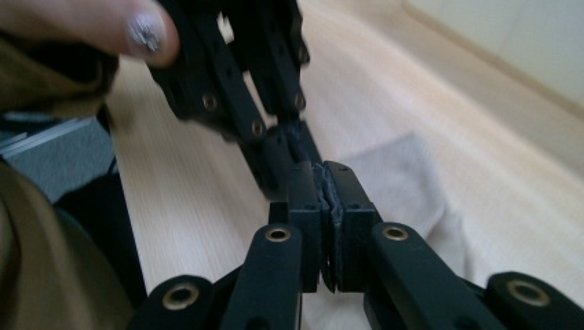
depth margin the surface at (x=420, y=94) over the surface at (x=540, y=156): 3.7 cm.
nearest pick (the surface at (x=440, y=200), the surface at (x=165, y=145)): The surface at (x=440, y=200).
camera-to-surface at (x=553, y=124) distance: 18.6 cm.
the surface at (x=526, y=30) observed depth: 18.9 cm.
